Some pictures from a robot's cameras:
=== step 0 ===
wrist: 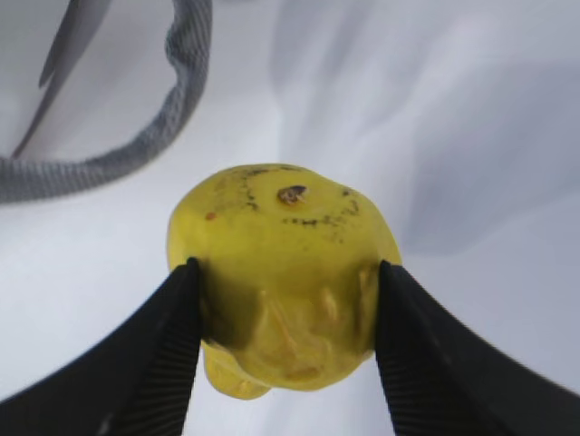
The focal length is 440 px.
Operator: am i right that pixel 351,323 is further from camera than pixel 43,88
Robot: no
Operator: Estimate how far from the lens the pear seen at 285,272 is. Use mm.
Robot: 105
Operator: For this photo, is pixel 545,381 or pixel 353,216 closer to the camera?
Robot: pixel 545,381
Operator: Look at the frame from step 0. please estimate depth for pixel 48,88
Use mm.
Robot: 252
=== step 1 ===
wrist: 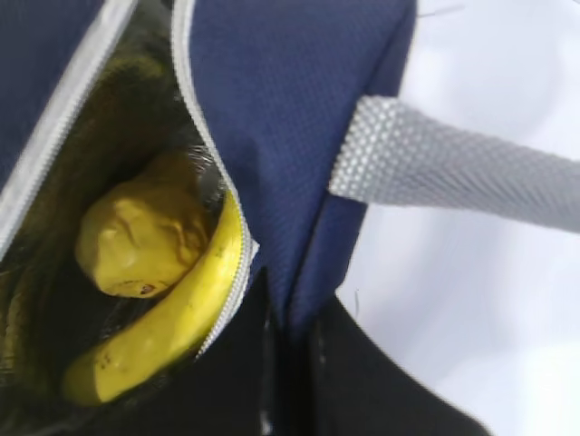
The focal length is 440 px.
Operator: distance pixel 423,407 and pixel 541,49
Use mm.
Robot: 258
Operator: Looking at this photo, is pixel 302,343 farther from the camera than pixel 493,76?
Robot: no
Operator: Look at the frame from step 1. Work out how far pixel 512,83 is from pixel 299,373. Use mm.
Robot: 233
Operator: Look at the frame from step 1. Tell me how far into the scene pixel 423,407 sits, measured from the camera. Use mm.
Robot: 61
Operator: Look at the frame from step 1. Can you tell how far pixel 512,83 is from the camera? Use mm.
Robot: 256
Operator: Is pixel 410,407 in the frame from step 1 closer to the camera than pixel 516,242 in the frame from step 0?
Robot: yes
